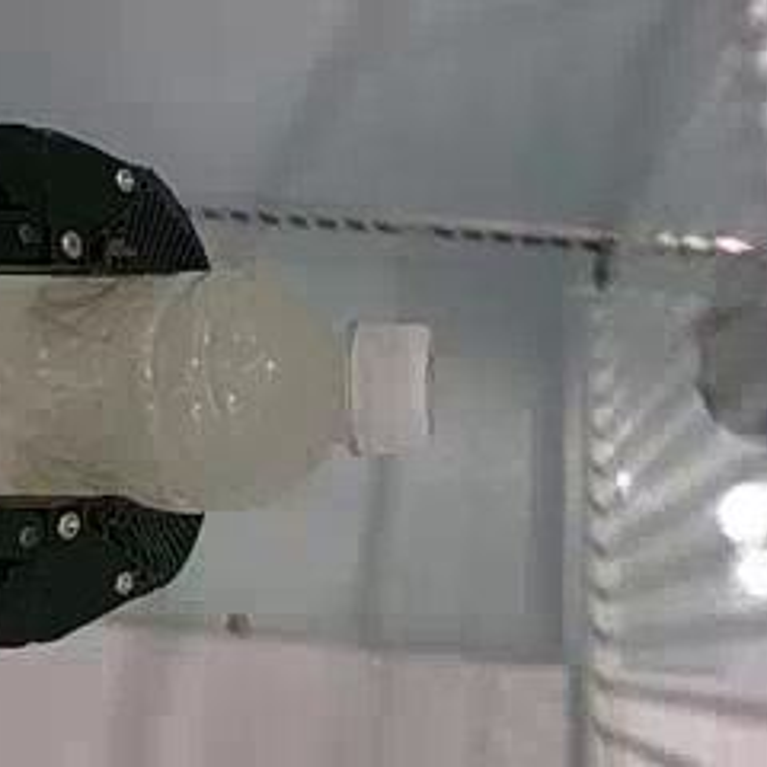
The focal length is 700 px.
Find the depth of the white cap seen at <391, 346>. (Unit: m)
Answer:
Close to 0.155 m.
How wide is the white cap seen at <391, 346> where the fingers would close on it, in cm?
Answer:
Close to 1.8 cm.
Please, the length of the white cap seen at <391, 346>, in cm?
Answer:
I'd guess 2.9 cm.
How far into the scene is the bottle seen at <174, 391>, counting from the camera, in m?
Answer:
Somewhere near 0.136 m.
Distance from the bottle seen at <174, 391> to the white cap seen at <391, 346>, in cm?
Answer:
They're about 4.7 cm apart.
